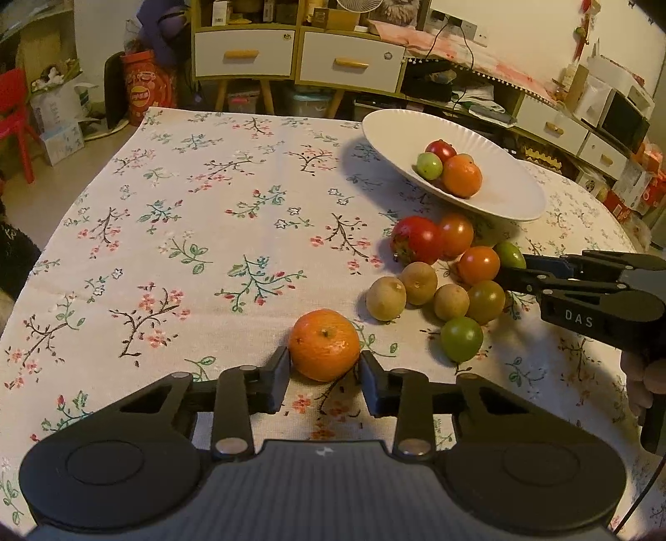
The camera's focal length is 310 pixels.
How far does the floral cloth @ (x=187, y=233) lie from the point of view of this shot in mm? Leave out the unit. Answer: 211
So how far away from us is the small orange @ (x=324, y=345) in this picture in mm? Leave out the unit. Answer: 140
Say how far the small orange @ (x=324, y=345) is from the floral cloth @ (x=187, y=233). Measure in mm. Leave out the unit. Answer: 139
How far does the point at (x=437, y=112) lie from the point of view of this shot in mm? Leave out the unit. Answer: 1038
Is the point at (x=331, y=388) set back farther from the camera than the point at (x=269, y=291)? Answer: no
